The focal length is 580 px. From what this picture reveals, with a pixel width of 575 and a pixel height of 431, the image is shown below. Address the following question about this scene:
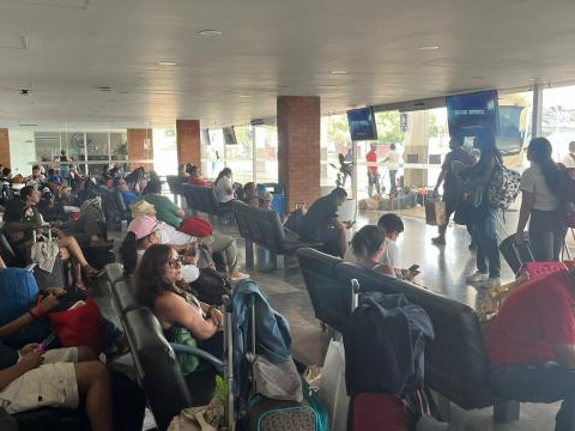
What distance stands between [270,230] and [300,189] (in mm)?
5622

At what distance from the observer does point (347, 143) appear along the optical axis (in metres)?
19.4

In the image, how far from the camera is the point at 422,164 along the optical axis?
1435 cm

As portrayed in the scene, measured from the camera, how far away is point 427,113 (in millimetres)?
15712

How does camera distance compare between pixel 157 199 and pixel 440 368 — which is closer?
pixel 440 368

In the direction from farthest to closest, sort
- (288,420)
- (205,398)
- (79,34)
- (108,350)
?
1. (79,34)
2. (108,350)
3. (205,398)
4. (288,420)

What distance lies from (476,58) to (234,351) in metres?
5.68

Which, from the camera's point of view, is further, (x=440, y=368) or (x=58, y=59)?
(x=58, y=59)

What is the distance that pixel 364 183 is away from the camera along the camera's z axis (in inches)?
668

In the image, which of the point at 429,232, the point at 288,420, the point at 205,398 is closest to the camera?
the point at 288,420

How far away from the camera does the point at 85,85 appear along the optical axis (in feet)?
33.7

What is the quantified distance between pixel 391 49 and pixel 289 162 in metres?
6.35

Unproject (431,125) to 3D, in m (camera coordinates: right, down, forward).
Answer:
(3.75, -2.35, 15.24)

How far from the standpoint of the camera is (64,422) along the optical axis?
2883mm

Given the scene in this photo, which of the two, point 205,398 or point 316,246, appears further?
point 316,246

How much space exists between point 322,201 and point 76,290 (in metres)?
3.11

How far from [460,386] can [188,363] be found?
1485 mm

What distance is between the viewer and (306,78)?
9.12 metres

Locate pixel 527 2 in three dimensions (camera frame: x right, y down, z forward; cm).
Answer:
(175, -155, 429)

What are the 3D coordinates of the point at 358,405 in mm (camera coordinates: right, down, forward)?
(339, 904, 2788)

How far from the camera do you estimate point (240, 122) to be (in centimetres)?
2240

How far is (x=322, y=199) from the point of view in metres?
7.36

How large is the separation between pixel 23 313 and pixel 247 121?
59.8 ft
